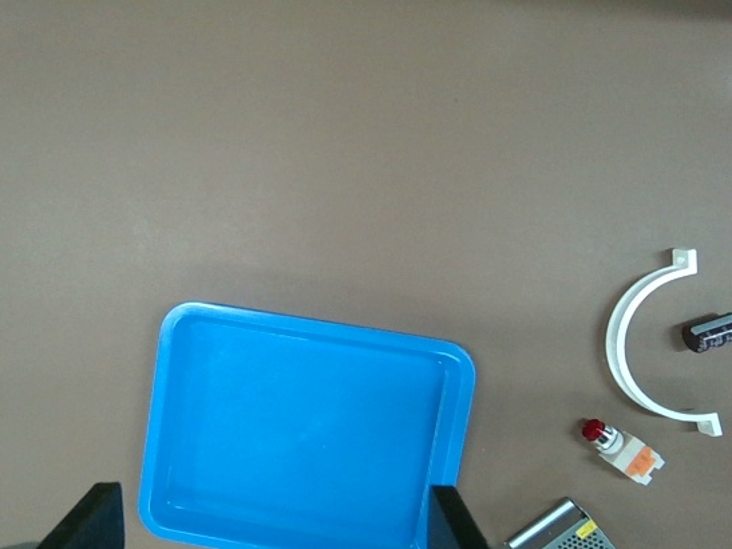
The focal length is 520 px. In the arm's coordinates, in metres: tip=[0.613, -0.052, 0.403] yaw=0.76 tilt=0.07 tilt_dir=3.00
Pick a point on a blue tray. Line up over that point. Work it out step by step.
Blue tray: pixel (163, 433)
Where the gripper would land: (316, 363)
Offset right in the image ≈ -0.167 m
Offset up in the image ≈ -0.073 m
Image right, in the arm's axes = (cos(yaw), sin(yaw)) = (cos(0.76), sin(0.76)) = (0.725, 0.689)
Image up, in the arm's axes = (-sin(yaw), cos(yaw)) = (-0.689, 0.725)
Move = offset right × image right + offset up × image up = -0.167 × (0.725, 0.689) + (-0.073) × (-0.689, 0.725) = (-0.071, -0.168) m
Goal = tip + move = (0.613, -0.052) + (-0.071, -0.168) = (0.542, -0.220) m
Distance to move = √((-0.071)² + (-0.168)²) = 0.182 m
Lined up to begin with (within 0.02 m)? 0.182 ≥ 0.02, so no
